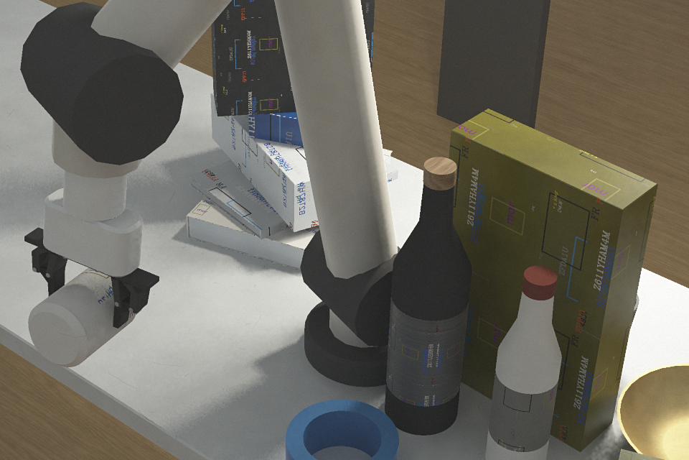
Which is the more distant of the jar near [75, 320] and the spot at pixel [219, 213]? the spot at pixel [219, 213]
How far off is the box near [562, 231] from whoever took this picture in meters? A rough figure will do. around 1.2 m
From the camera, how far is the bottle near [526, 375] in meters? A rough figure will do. around 1.2 m
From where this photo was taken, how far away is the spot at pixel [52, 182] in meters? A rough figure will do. around 1.7 m
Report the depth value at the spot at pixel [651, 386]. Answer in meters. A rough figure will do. around 1.4 m
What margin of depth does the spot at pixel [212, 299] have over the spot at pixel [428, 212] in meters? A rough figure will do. around 0.3 m
